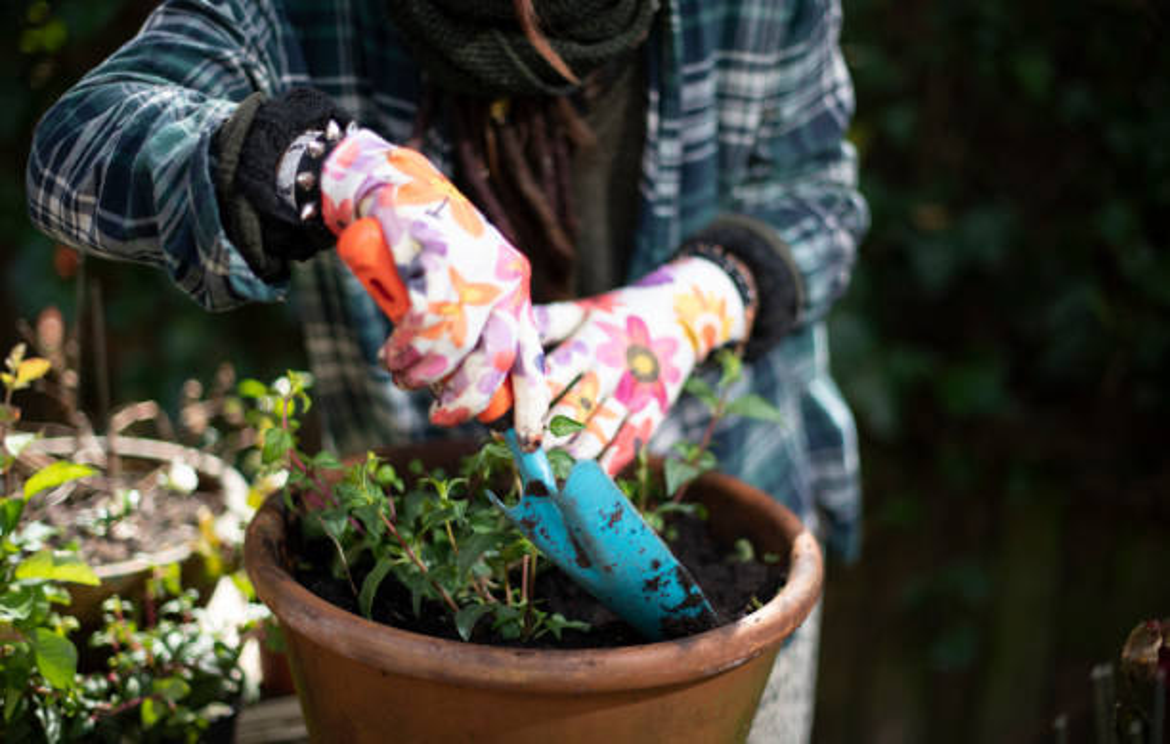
Is the width of the floral patterned gardening glove at pixel 444,284 above 0.06 m? (Y/N)

Y

How far from the camera would you say the floral patterned gardening glove at pixel 444,284 is?

Around 0.711 m.

How long is the clay pot rim at pixel 543,662 at its longest point?

Best guess, 0.267 m.

What is the Euclidean distance between the blue hand trowel at pixel 570,509 and the clay pot rim at pixel 543,662?

0.081 m

How long is the blue hand trowel at pixel 570,509, as best you can tell?

That's around 0.278 m.

